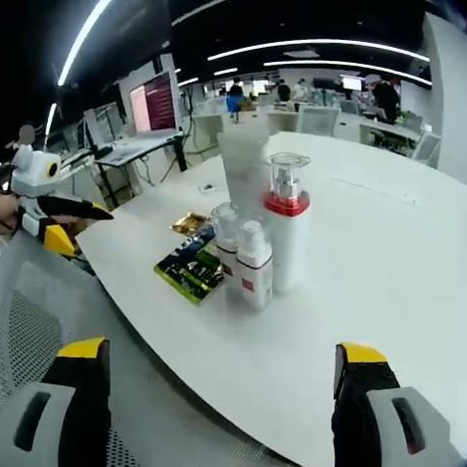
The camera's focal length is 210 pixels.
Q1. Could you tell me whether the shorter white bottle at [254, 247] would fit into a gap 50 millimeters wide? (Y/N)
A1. Y

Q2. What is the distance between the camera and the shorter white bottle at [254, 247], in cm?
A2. 18.1 centimeters

